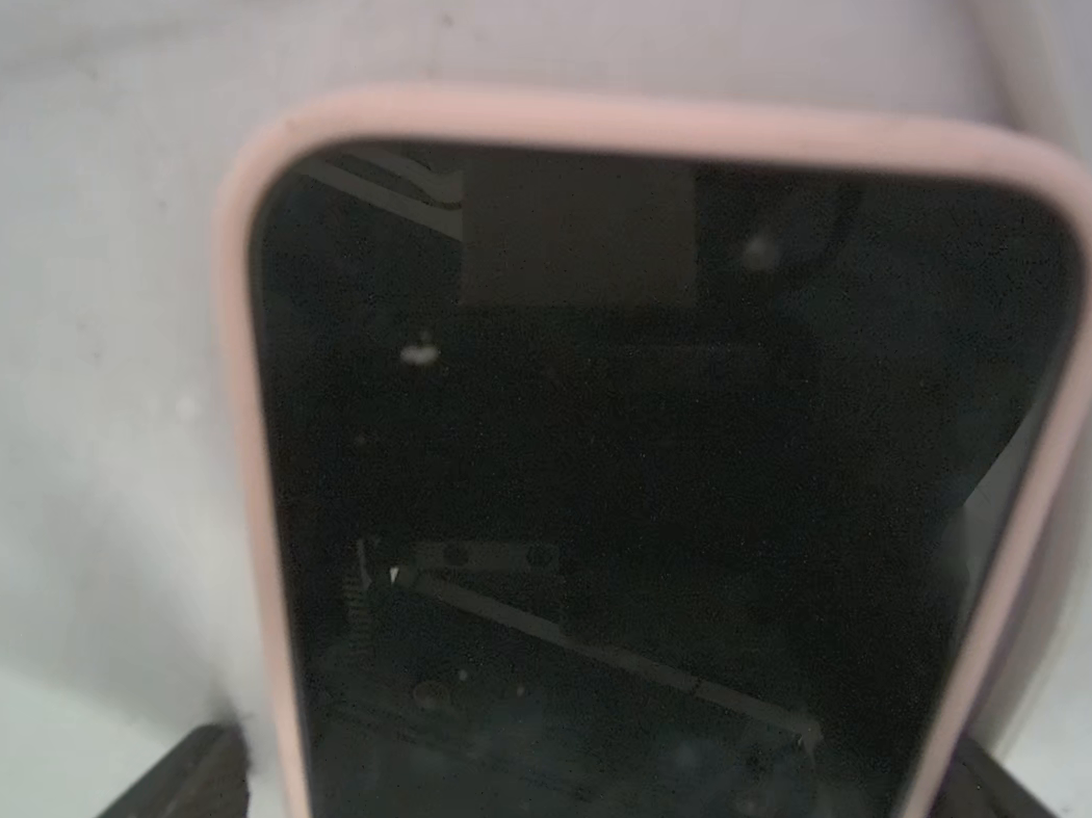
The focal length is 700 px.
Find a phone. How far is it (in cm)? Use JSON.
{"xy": [546, 472], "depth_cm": 7.0}
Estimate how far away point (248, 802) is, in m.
0.097
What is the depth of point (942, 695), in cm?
7.9
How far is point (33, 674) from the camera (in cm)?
8.9
